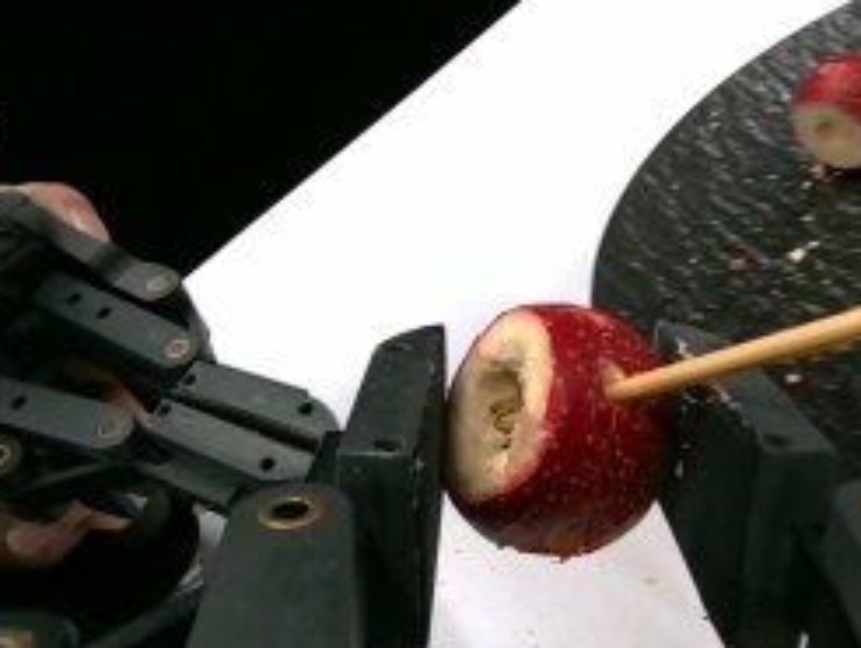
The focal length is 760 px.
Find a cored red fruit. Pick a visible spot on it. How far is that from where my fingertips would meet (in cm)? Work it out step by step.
Where the fingertips would meet: at (555, 394), depth ≈ 11.2 cm
Cored red fruit: at (561, 432), depth ≈ 8.4 cm
Forward = object depth - fingertip depth = 8.4 - 11.2 = -2.8 cm
Right of the fingertips ≈ -0.2 cm
Down from the fingertips ≈ 0.3 cm
Total distance = sqrt(forward^2 + right^2 + down^2) = sqrt((-2.8)^2 + (-0.2)^2 + 0.3^2) = 2.8 cm
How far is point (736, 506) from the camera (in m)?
0.077
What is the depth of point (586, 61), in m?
0.416
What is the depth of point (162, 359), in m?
0.158
